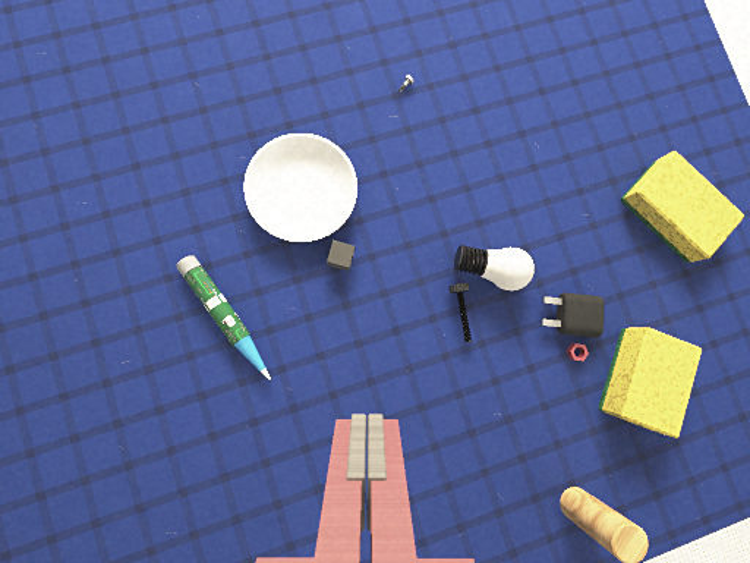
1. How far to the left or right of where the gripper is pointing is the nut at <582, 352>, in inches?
right: 8.3 inches
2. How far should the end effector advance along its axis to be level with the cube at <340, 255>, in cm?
24.8 centimetres
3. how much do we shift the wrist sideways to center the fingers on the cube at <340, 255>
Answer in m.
left: 0.026 metres
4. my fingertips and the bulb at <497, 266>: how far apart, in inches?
10.6 inches
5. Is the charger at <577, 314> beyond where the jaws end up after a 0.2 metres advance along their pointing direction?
yes
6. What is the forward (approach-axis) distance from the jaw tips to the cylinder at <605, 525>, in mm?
151 millimetres
